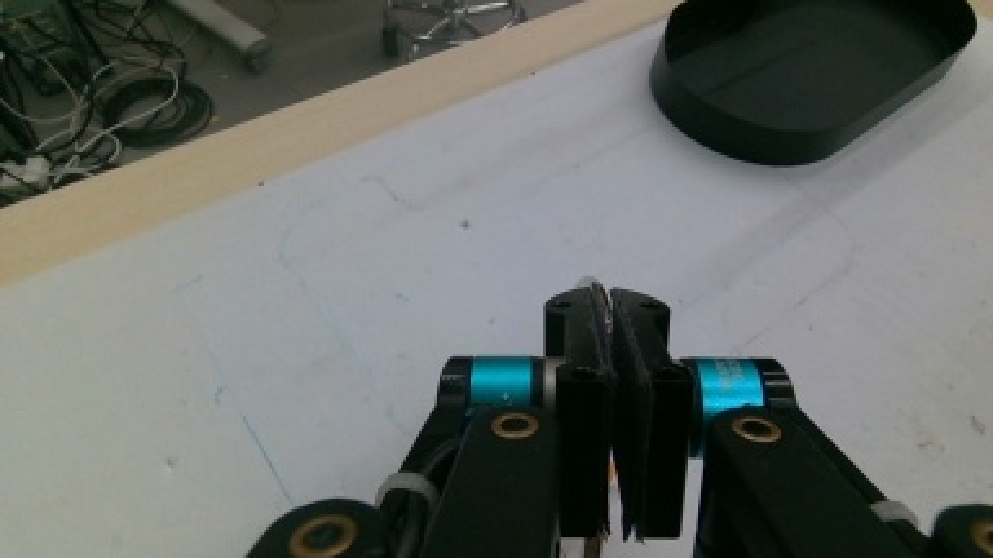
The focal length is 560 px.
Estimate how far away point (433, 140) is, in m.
0.36
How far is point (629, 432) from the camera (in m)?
0.09
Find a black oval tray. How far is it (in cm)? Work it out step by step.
Position in the image: (782, 73)
Endpoints: (652, 82), (929, 82)
Span in pixels = 929 − 652 = 277 px
Real span ≈ 20.1 cm
Depth = focal length × real span / span in pixels = 560 × 20.1 / 277 = 40.6 cm
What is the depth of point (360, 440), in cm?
24.9
